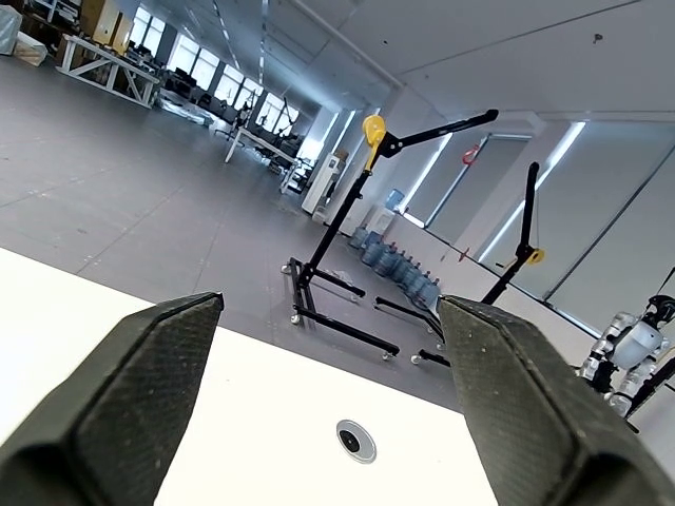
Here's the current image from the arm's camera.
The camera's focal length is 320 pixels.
Input: By what amount is point (593,358) deeper than point (284,406)? [cm]
Output: Close to 136.1 centimeters.
Input: By what amount is point (367,447) deeper than point (253,468)? [cm]
Output: Close to 10.3 centimeters.
Input: By what amount is point (609,337) deeper than point (147,328)? [cm]
Output: Close to 163.7 centimeters.
